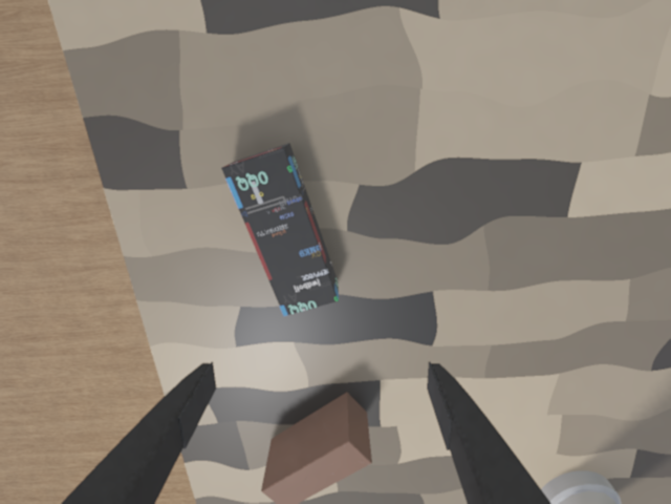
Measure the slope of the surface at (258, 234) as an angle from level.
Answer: 0 deg.
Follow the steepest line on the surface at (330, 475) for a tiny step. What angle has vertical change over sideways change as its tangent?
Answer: 0 deg.
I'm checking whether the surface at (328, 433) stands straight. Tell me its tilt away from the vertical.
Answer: 0 deg.
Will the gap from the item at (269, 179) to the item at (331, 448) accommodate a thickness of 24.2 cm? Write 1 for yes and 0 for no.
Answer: 0
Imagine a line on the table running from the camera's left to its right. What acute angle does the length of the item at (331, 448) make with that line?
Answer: 38 deg.
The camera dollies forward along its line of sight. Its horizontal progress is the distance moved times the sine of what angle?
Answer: 21 deg.
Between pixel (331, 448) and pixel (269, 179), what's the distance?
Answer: 25.4 cm.
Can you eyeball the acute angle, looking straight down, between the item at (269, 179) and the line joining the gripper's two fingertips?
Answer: 74 deg.
